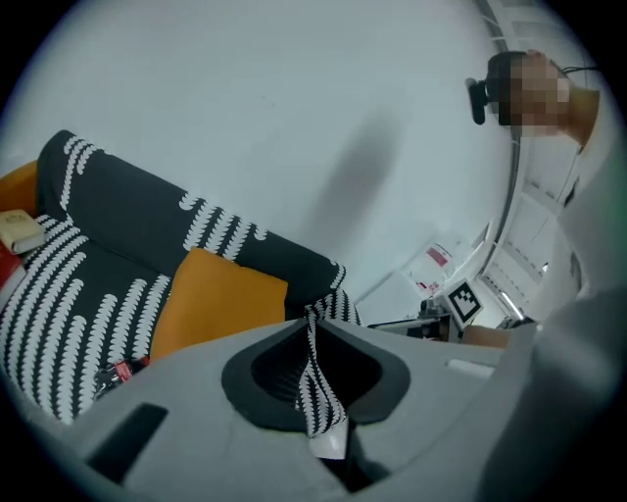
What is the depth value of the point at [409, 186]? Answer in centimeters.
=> 64.7 cm.
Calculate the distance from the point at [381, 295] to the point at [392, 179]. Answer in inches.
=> 32.4 in.
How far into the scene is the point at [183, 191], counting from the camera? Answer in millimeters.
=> 364 mm.
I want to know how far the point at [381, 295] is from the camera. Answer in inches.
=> 41.0 in.
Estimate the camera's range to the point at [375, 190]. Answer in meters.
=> 0.608 m.
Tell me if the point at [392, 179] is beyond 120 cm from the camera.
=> No.
